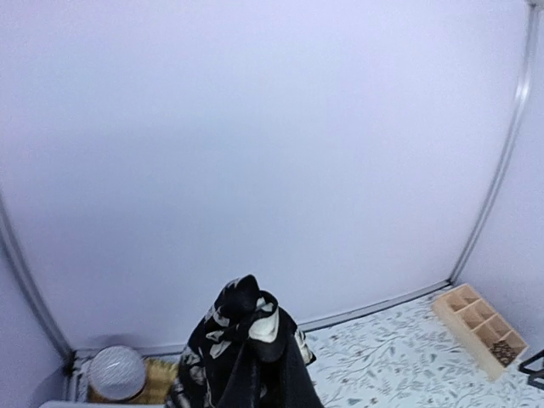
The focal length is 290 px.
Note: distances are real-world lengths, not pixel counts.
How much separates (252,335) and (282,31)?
40.7 cm

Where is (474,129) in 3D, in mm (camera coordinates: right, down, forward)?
(511, -175, 584)

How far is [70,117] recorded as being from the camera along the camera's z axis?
33.1cm

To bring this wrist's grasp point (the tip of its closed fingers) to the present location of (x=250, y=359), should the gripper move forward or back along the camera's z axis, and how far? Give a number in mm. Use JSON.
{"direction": "back", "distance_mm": 18}

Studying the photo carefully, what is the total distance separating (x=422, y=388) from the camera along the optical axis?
50.8 cm

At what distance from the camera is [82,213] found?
1.310 ft

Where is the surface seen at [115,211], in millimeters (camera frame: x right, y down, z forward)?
(-245, 18, 416)

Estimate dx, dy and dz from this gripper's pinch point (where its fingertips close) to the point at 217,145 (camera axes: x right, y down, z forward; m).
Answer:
(-0.078, -0.133, 0.330)

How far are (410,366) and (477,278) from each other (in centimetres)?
44.5

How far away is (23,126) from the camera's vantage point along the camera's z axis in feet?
1.006

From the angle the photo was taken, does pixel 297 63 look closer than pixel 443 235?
Yes

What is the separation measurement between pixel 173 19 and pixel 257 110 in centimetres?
18.0

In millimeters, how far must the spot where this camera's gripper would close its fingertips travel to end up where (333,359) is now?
610

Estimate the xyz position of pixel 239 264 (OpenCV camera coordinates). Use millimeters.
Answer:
(-57, 123, 541)

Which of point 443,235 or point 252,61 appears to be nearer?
point 252,61

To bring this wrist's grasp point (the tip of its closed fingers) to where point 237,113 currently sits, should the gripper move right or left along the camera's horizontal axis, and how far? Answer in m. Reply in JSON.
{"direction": "left", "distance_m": 0.047}

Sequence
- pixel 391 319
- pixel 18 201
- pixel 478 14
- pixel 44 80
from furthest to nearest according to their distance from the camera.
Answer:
pixel 391 319
pixel 478 14
pixel 18 201
pixel 44 80

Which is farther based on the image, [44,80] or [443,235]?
[443,235]

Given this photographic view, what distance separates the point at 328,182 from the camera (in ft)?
1.694

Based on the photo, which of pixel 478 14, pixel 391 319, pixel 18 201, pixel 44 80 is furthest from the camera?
pixel 391 319

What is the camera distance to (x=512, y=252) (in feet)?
2.154

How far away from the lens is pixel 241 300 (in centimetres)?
9.0

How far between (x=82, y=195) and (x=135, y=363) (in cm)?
32.3

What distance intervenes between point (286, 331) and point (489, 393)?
793mm

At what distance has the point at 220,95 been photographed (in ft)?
1.279

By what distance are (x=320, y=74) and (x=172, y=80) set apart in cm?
22.1

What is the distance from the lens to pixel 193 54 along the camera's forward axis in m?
0.351
